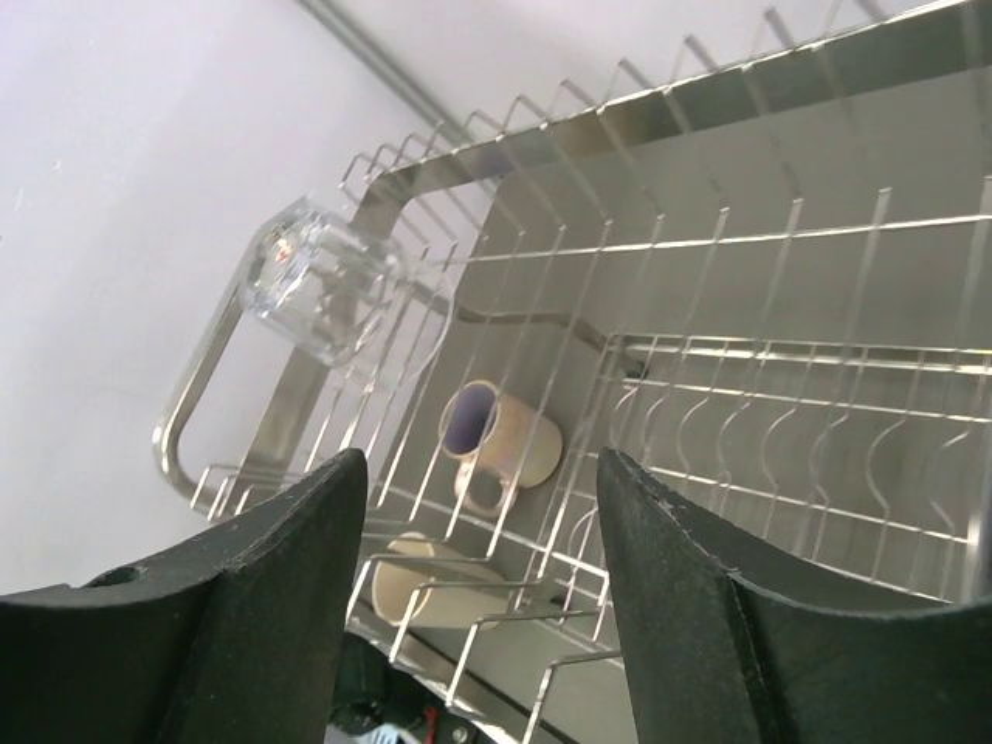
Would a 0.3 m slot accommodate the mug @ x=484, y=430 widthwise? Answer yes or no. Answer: yes
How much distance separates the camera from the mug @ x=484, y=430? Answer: 0.610 m
